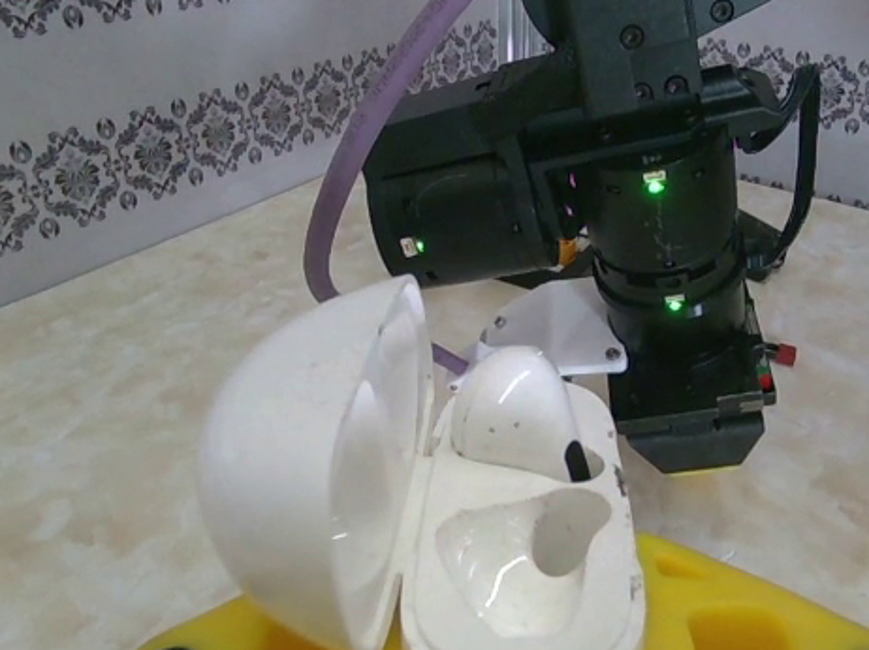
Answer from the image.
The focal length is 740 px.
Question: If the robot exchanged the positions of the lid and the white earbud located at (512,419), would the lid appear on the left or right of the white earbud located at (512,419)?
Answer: right

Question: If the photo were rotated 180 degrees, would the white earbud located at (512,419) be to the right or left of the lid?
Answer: left

